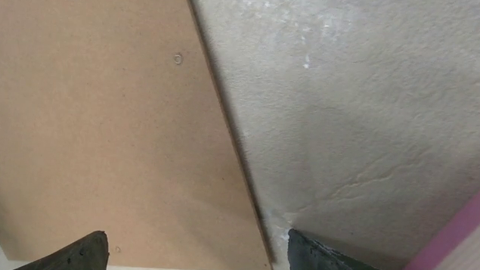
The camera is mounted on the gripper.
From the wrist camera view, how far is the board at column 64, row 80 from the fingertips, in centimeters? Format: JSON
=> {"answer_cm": 12.5}
